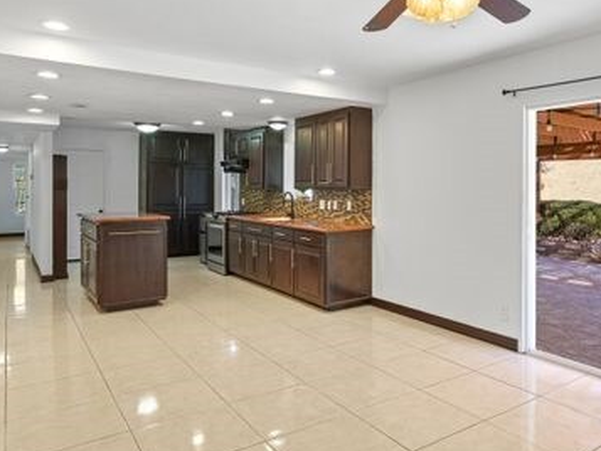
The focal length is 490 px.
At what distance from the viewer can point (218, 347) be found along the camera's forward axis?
4427 millimetres

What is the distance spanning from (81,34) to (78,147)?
6083 millimetres

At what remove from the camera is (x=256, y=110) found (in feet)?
20.5

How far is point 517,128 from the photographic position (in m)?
3.85

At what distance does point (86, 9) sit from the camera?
3.18 m

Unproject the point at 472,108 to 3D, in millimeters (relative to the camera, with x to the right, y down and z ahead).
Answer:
(1588, -1078, 4276)

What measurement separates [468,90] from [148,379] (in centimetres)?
353

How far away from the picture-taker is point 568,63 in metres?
3.42

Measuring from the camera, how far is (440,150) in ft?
15.3

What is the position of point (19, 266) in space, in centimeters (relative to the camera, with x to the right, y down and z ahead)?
(-460, 64, 909)

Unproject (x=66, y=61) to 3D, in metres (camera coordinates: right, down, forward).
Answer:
(-1.68, -1.22, 3.80)

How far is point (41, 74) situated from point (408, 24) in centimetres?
308

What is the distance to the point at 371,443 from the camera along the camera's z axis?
271 cm

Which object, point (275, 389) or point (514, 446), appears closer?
point (514, 446)

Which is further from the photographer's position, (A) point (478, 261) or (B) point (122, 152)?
(B) point (122, 152)

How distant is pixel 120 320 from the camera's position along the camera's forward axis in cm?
543

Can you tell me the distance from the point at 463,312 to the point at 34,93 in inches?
188

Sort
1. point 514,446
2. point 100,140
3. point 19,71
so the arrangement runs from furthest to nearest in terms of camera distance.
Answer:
point 100,140 → point 19,71 → point 514,446

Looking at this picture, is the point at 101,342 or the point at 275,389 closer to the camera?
the point at 275,389

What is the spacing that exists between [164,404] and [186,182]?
6.58m

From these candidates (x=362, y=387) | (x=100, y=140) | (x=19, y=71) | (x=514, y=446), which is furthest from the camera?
(x=100, y=140)

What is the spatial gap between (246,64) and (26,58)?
1.63m

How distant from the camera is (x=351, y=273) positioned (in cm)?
561
